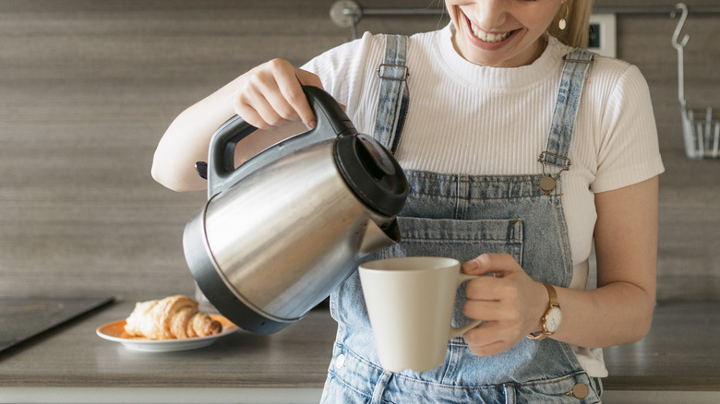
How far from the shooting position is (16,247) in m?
1.69

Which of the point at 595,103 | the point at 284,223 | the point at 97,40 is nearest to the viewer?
the point at 284,223

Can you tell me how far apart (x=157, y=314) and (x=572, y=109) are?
0.79 metres

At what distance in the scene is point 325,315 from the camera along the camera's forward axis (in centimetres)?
148

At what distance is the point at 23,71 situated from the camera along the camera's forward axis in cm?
165

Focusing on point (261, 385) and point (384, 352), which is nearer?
point (384, 352)

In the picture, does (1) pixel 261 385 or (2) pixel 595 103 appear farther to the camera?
(1) pixel 261 385

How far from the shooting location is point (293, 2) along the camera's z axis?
1.59m

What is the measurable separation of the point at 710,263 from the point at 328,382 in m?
1.04

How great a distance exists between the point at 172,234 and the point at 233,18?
1.73 ft

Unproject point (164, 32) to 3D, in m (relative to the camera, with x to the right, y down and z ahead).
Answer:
(-0.45, -0.39, 1.62)

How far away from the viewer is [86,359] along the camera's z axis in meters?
1.19

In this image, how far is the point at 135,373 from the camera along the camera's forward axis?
1112 mm

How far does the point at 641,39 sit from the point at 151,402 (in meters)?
1.26

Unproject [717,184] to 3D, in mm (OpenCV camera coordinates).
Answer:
(800, -40, 1556)

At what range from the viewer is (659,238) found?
156cm

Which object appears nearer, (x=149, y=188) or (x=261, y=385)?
(x=261, y=385)

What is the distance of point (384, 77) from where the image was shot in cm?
89

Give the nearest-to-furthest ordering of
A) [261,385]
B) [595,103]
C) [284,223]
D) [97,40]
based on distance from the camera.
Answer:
1. [284,223]
2. [595,103]
3. [261,385]
4. [97,40]

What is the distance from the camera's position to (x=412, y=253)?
0.86 m

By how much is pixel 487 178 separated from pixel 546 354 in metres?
0.24

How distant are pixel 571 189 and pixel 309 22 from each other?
91 centimetres

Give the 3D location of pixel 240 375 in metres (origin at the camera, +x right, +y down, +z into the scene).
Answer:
(-0.19, 0.28, 1.10)
